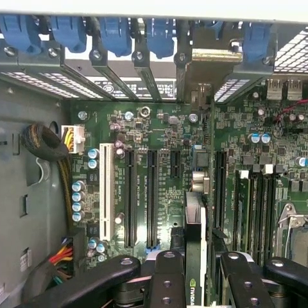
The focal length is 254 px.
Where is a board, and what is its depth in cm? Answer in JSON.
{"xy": [173, 128], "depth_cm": 23.1}
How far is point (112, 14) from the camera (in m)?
0.079
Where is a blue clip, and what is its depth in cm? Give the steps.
Location: (118, 33)
Edge pixels: (101, 37), (129, 34)
Apparent size = √((129 - 101)² + (37 - 34)²) = 28 px
True size ≈ 1.2 cm
Distance from the camera = focal length · true size / apparent size = 254 · 1.2 / 28 = 10.9 cm
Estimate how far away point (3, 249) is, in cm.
15.4
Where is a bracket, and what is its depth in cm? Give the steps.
Location: (208, 54)
Edge pixels: (192, 54), (242, 56)
Apparent size = √((242 - 192)² + (56 - 54)²) = 50 px
True size ≈ 2.3 cm
Distance from the camera = focal length · true size / apparent size = 254 · 2.3 / 50 = 11.7 cm
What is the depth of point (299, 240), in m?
0.239
